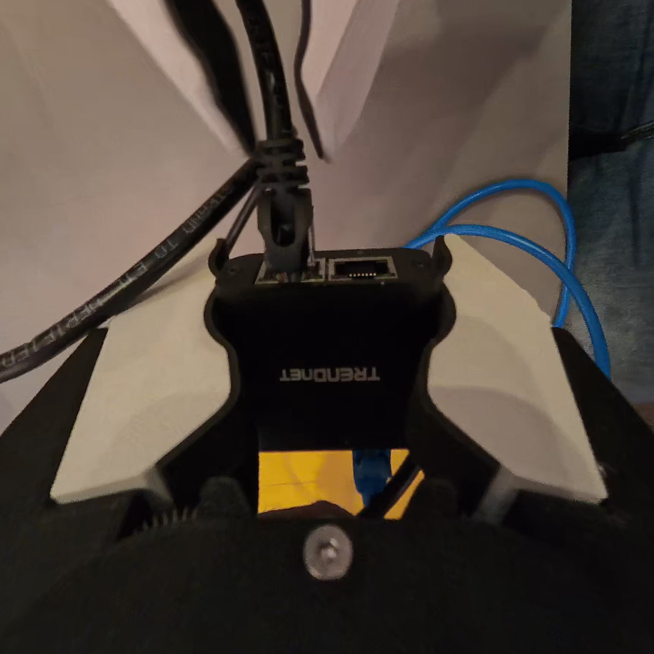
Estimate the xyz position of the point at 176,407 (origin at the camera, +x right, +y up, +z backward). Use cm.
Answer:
(-2.6, -1.3, -7.4)

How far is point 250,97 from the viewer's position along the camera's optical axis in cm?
24.4

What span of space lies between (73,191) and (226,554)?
1.050 feet

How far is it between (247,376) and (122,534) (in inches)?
1.89

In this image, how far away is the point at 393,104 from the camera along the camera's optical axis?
0.781ft

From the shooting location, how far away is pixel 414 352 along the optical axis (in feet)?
0.324

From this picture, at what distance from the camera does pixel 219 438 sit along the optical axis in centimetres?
7.3

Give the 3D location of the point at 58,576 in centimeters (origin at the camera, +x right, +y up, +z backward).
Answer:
(-3.3, -3.0, -5.5)

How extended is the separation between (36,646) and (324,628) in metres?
0.030

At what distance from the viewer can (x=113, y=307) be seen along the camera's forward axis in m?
0.090

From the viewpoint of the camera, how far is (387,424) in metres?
0.109

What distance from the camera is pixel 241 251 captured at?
30.7cm

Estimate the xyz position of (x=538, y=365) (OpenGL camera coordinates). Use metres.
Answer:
(0.041, -0.007, -0.081)

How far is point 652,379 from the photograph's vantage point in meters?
0.335

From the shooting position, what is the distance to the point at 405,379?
4.02 inches

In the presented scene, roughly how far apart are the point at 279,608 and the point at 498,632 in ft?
0.077
